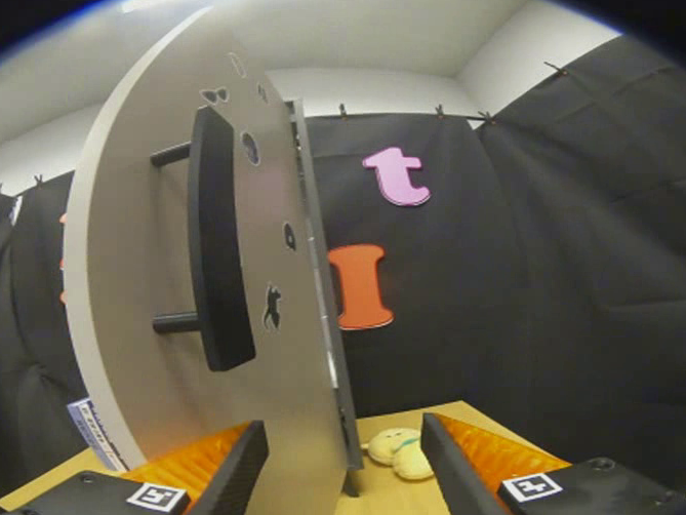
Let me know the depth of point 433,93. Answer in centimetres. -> 197.2 cm
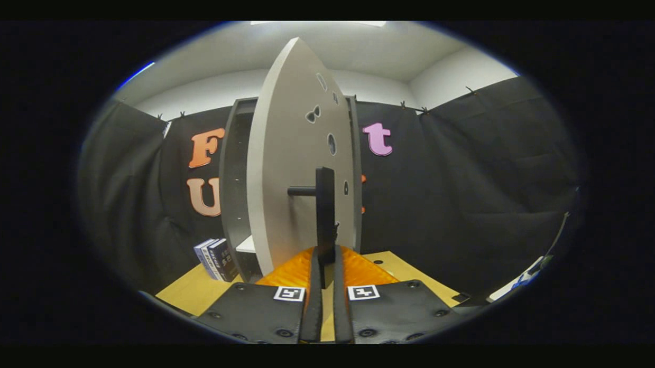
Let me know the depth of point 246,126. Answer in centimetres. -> 61.8 cm
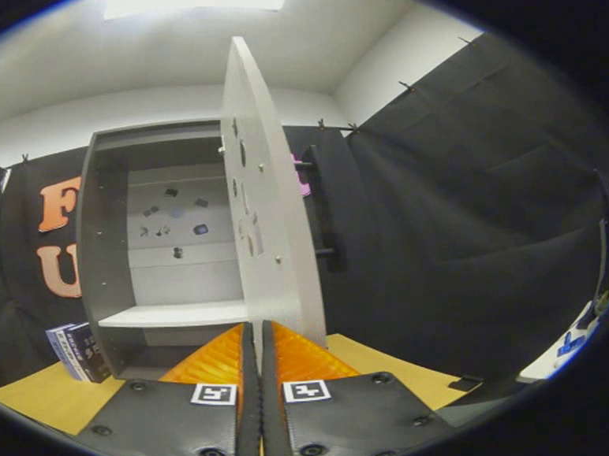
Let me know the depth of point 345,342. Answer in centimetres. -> 95.0 cm
